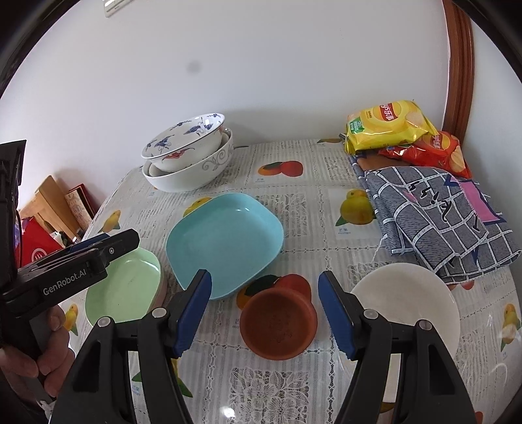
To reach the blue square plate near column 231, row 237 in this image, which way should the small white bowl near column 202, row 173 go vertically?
down
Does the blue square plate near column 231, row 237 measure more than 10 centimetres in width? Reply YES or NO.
YES
